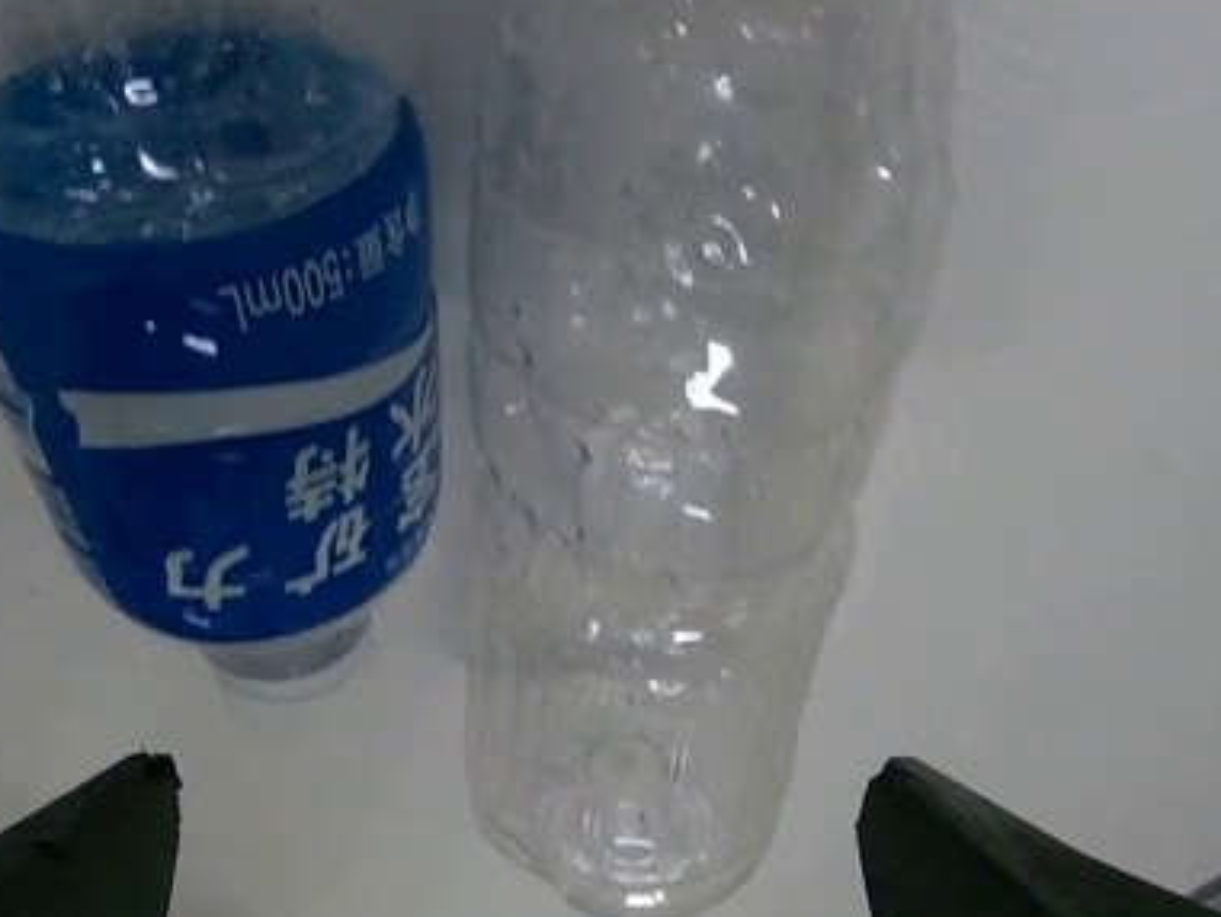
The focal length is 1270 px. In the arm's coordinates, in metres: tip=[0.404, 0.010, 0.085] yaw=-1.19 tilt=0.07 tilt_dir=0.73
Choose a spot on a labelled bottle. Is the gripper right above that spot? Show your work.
Labelled bottle: at (248, 392)
Spot straight below the gripper: (531, 313)
Offset right in the picture ≈ -0.035 m
Offset up in the picture ≈ 0.026 m, ignoring height (the point only appears below the landing spot because of the viewpoint)
Picture right, in the arm's axes = (cos(yaw), sin(yaw)) = (cos(-1.19), sin(-1.19)) = (0.372, -0.928)
Picture up, in the arm's axes = (-sin(yaw), cos(yaw)) = (0.928, 0.372)
Move = offset right * picture right + offset up * picture up = -0.035 * (0.372, -0.928) + 0.026 * (0.928, 0.372) = (0.011, 0.042) m
Target = tip + move = (0.404, 0.010) + (0.011, 0.042) = (0.415, 0.052) m
Distance to move = sqrt(0.011^2 + 0.042^2) = 0.043 m
Lined up (within 0.02 m)? 0.043 >= 0.02, so no
